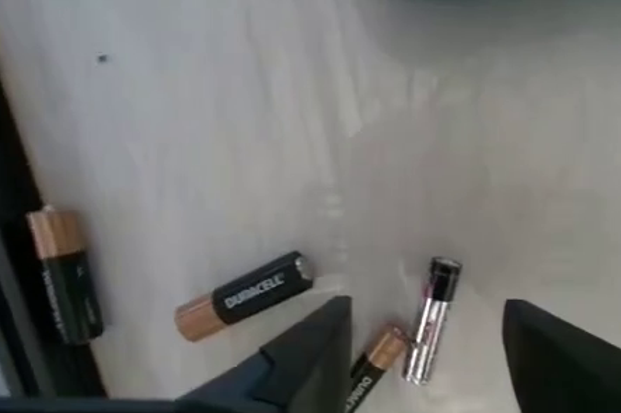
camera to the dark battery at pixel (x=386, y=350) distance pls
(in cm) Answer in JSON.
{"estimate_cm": 14.8}
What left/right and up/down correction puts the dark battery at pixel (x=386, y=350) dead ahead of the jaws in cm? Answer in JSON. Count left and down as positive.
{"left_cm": 0.7, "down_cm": 2.8}
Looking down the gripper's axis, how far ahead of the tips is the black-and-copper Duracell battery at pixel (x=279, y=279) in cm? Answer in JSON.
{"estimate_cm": 3.8}
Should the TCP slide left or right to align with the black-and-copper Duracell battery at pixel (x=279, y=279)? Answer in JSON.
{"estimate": "left"}
